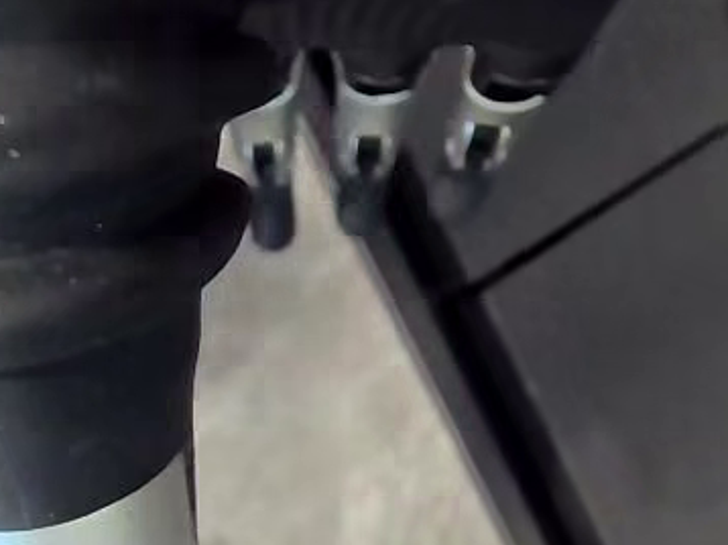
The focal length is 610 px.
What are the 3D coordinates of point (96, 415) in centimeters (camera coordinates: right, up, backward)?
(-2.6, -1.4, -5.7)

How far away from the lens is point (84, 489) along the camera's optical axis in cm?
5.9

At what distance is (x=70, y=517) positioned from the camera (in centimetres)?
5.9

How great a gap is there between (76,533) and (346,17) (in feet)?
0.209

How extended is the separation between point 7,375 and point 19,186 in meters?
0.017

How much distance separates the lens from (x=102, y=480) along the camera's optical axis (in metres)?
0.060

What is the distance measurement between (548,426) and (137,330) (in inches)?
8.66

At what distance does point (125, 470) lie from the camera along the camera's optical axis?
61 mm

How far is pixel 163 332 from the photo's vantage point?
0.060 meters

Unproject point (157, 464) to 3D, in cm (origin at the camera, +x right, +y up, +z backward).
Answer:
(-2.2, -2.1, -6.4)

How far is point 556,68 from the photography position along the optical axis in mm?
94

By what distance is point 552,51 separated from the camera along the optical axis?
8.8 centimetres

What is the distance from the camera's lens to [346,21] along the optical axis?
0.241ft

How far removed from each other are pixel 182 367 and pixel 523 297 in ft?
0.689

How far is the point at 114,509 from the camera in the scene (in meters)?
0.061

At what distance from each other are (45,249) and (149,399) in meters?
0.019

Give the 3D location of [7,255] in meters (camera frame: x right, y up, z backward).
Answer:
(-0.029, 0.001, -0.048)

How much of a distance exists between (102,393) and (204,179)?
0.076ft
